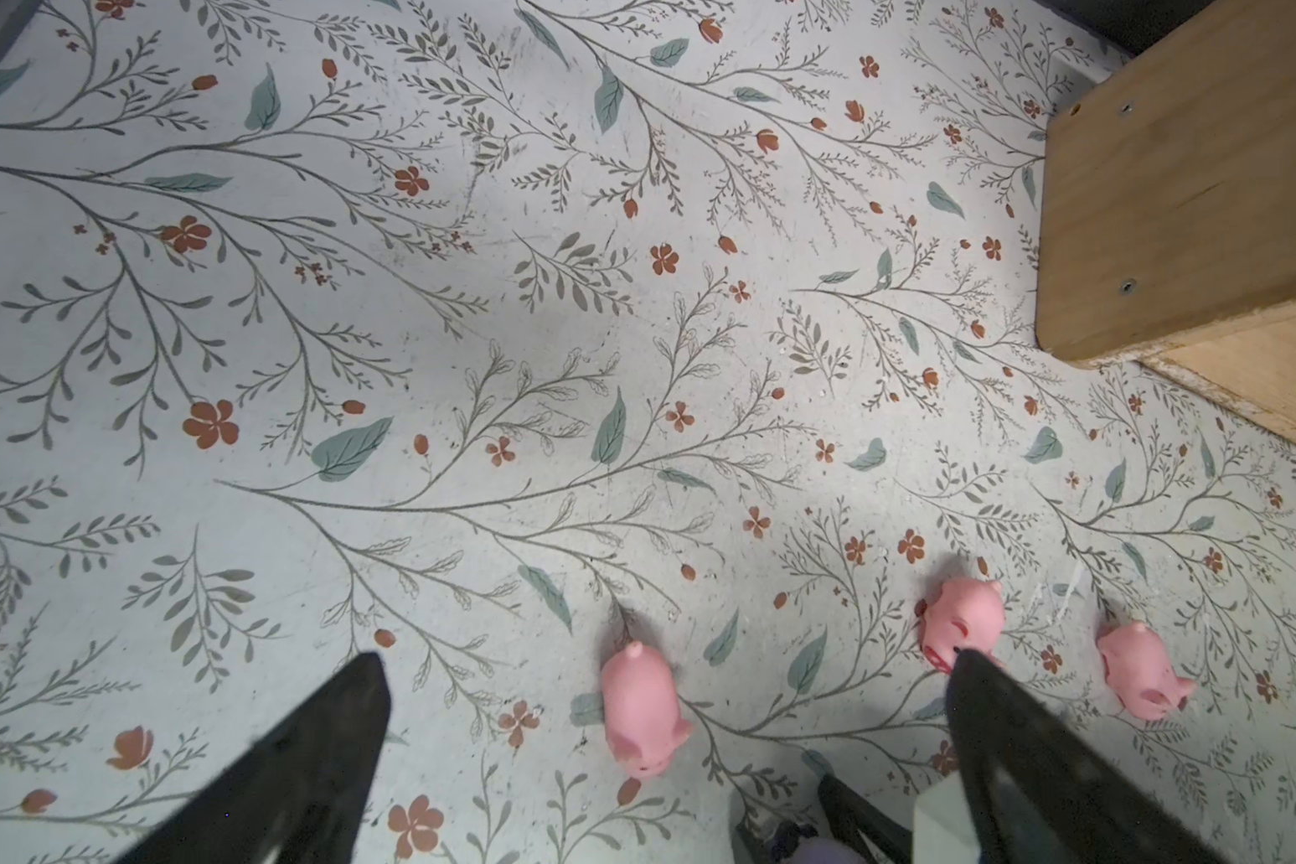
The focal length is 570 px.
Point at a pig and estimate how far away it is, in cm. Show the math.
Pixel: (647, 706)
Edge pixels: (603, 721), (678, 695)
Size in the image = sqrt((678 - 603)**2 + (721 - 695)**2) = 79 px
Real size ~ 3.1 cm
Distance from the camera = focal length * real size / size in the image = 570 * 3.1 / 79 = 22.4 cm
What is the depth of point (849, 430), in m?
0.312
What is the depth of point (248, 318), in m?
0.234
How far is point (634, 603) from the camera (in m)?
0.255
